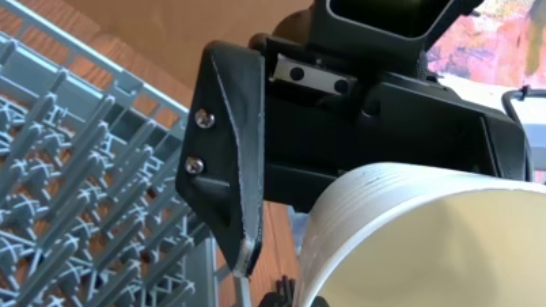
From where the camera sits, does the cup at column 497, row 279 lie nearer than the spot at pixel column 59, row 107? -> yes
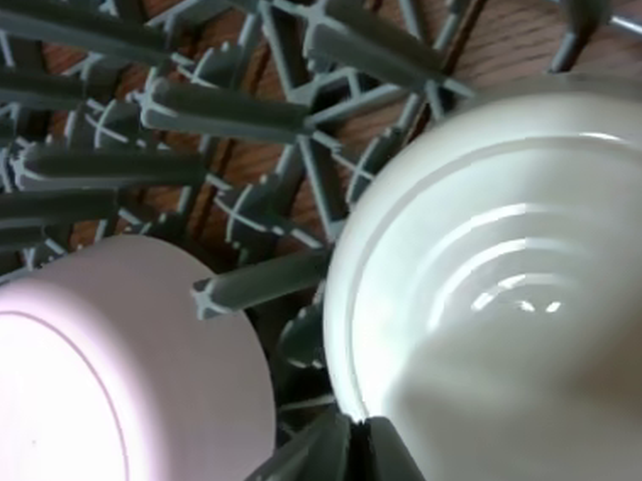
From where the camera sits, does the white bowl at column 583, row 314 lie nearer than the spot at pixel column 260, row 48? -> yes
